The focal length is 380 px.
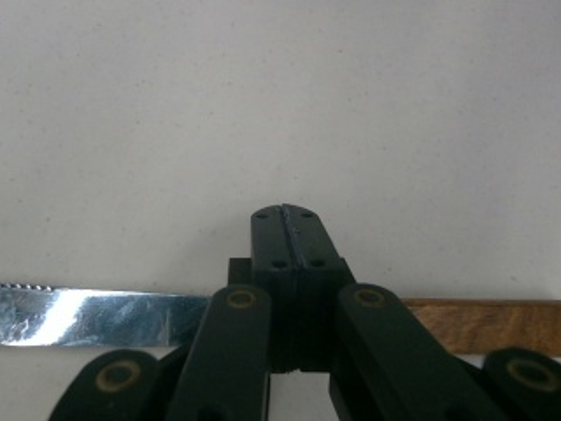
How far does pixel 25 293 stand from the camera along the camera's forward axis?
0.10 meters

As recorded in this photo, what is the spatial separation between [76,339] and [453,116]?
0.14 m

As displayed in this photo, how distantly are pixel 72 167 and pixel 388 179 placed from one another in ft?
0.32

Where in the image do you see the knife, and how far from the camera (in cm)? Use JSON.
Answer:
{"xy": [35, 313], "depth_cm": 10.0}

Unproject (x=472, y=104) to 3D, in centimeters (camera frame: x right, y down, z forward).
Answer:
(6.6, -3.7, 13.7)

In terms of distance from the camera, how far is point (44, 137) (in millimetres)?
109

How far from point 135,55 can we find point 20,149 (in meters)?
0.05

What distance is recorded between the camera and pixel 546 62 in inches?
5.71

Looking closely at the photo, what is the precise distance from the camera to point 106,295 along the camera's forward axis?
104 millimetres

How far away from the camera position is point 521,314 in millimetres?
121

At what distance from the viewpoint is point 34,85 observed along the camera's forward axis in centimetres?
11.1

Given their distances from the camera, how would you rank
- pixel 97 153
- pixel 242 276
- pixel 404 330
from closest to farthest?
pixel 404 330 → pixel 242 276 → pixel 97 153

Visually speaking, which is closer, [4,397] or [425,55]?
[4,397]

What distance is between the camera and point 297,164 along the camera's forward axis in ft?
0.40

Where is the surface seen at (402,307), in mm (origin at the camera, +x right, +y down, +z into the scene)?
(22, 17, 70)

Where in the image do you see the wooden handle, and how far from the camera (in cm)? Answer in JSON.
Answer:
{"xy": [497, 325], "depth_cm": 11.1}

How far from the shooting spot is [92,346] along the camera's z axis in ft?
0.31

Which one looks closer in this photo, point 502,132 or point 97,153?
point 97,153

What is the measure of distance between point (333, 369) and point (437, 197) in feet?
0.24
